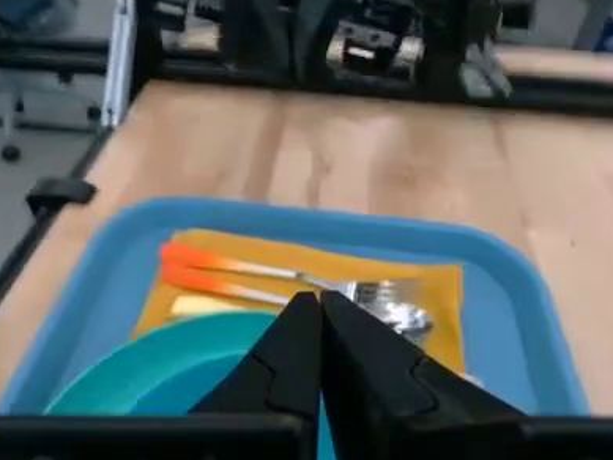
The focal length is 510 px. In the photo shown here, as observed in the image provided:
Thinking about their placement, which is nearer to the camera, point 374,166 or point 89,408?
point 89,408

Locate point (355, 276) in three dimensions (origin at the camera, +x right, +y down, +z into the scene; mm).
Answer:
(37, 36, 403)

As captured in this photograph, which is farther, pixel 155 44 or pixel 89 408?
pixel 155 44

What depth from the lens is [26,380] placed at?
30.1 cm

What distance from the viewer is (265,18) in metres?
0.312

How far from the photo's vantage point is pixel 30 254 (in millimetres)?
406

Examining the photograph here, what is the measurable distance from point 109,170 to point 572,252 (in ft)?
1.423

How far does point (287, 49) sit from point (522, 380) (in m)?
0.267

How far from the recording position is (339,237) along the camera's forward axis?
0.438m

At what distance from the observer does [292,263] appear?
1.335 ft

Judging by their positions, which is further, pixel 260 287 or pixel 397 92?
pixel 397 92

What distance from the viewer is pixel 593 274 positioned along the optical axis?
0.436 metres

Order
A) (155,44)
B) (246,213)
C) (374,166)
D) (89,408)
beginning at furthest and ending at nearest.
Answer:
(155,44), (374,166), (246,213), (89,408)

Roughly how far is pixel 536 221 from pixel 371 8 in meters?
0.250

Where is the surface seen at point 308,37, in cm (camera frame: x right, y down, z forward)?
(0.0, -12.3, 32.3)

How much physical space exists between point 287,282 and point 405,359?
323mm

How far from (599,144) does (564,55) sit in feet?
0.713

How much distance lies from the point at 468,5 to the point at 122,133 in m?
0.401

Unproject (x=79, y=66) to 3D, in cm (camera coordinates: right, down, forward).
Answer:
(-29.4, -21.1, 63.0)

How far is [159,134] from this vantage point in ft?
1.790

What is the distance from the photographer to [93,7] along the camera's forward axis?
2856mm

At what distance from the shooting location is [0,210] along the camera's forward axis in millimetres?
1615

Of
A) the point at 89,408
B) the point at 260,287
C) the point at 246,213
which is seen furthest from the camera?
the point at 246,213
